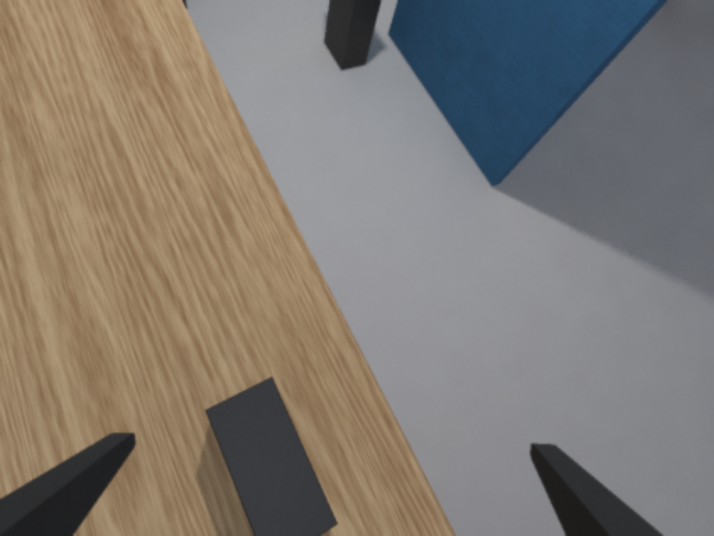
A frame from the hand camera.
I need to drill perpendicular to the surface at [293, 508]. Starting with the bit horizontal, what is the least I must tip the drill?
90 deg

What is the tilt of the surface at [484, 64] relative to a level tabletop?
90 deg

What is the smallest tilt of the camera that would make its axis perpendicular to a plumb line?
65 deg

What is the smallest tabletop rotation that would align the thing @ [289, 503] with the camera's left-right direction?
62 deg

